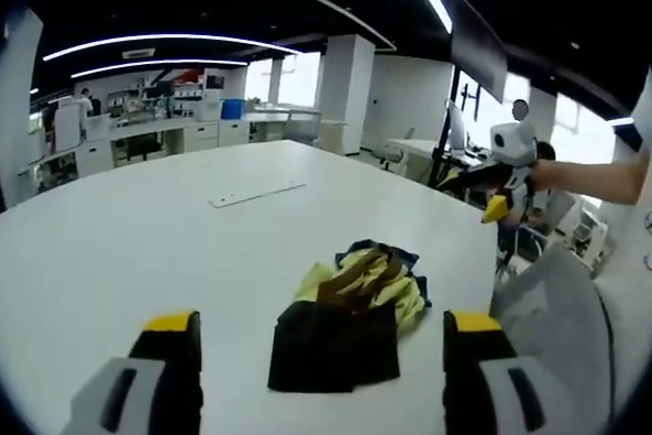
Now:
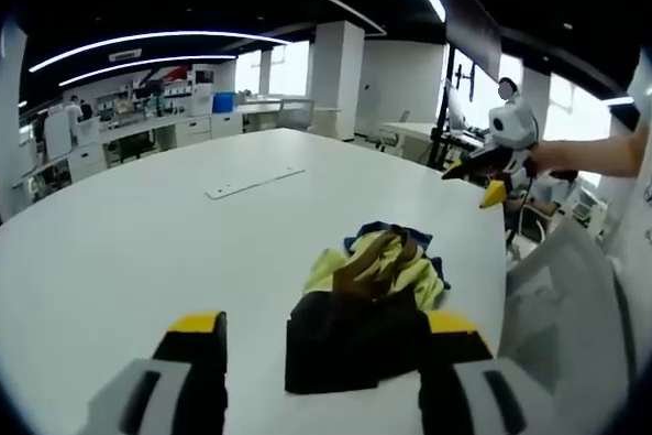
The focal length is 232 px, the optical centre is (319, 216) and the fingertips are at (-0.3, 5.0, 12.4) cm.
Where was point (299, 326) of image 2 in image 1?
[285, 331]
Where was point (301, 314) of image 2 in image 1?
[287, 320]
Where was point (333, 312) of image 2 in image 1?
[316, 320]
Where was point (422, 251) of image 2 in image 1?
[407, 270]
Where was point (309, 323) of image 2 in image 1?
[294, 329]
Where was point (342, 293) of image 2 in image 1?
[325, 304]
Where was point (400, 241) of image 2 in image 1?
[386, 260]
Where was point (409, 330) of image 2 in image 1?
[388, 342]
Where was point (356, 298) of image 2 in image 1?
[338, 310]
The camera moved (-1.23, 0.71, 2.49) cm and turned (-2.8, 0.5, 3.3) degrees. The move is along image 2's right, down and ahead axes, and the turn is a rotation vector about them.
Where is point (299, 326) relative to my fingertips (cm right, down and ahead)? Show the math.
Same point in image 1: (285, 331)
Lens distortion: small
Without the rotation = (285, 331) rotated by (2.8, -0.5, -3.3) degrees = (290, 319)
Shift in x = 290 − 299 = -9 px, too small to triangulate
Estimated depth ≈ 19.9 cm
Right of the camera ≈ -1.9 cm
Down from the camera ≈ 10.3 cm
From the fingertips = (right, down, depth) − fingertips = (-1.9, 10.3, 19.9) − (-0.3, 5.0, 12.4) = (-1.6, 5.3, 7.5) cm
Would closing now pinch that exact spot? no
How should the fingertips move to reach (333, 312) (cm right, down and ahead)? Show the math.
Same point in image 1: (316, 320)
Lens distortion: too large to triangulate
Estimated depth ≈ 19.6 cm
Right of the camera ≈ 1.3 cm
Down from the camera ≈ 8.6 cm
From the fingertips = (right, down, depth) − fingertips = (1.3, 8.6, 19.6) − (-0.3, 5.0, 12.4) = (1.6, 3.6, 7.2) cm
Would closing now pinch that exact spot? no
